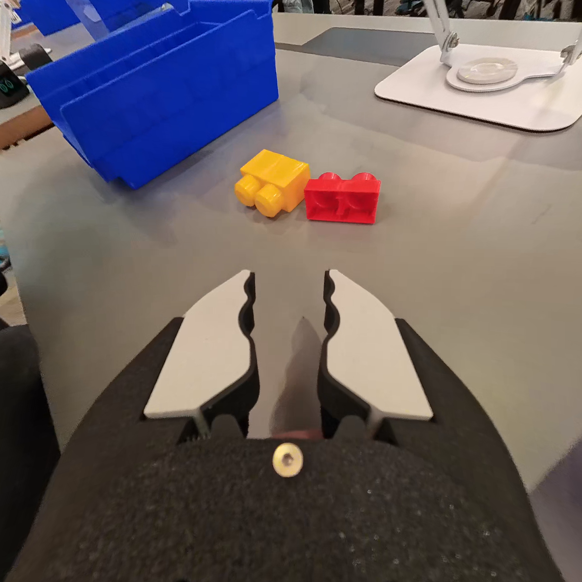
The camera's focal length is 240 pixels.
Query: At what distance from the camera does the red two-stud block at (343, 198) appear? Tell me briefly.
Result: In this image, the depth of the red two-stud block at (343, 198) is roughly 0.215 meters.
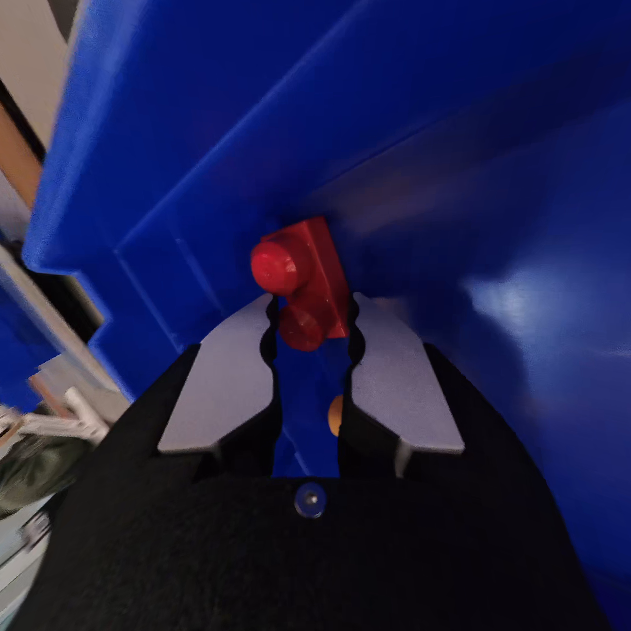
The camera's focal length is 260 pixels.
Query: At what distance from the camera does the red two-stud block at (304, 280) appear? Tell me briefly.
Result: In this image, the depth of the red two-stud block at (304, 280) is roughly 0.124 meters.
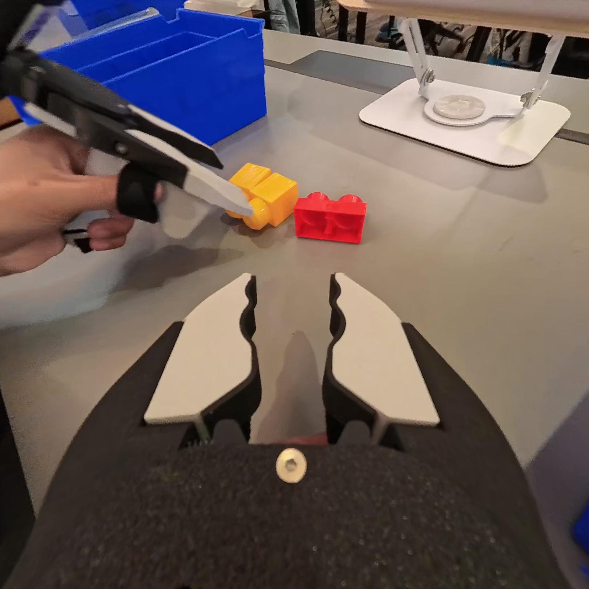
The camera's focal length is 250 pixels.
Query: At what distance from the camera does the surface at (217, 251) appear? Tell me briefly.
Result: In this image, the depth of the surface at (217, 251) is roughly 0.250 meters.
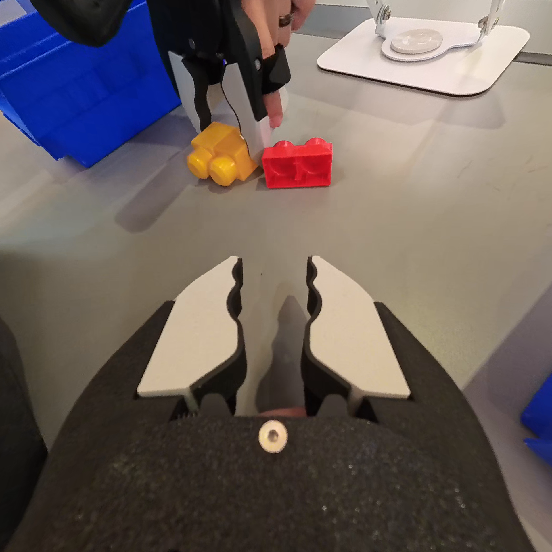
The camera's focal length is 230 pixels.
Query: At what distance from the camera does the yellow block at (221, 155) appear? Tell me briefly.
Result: In this image, the depth of the yellow block at (221, 155) is roughly 0.235 meters.
